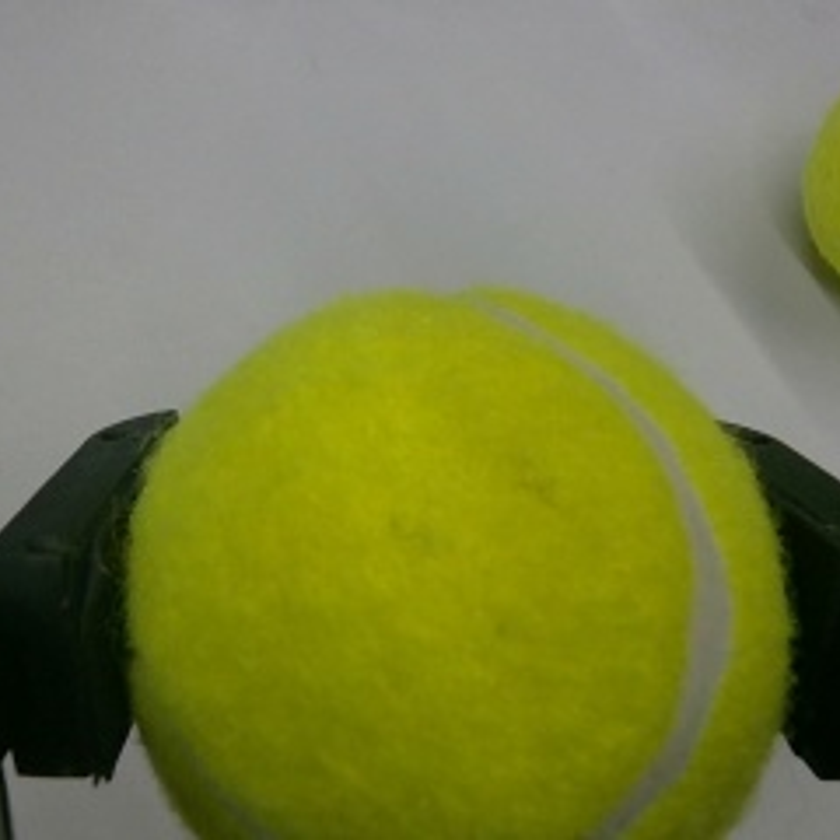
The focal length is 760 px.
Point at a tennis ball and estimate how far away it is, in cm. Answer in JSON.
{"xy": [460, 624], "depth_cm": 6.1}
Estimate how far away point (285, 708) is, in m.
0.06
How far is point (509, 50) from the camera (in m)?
0.23
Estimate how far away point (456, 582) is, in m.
0.06
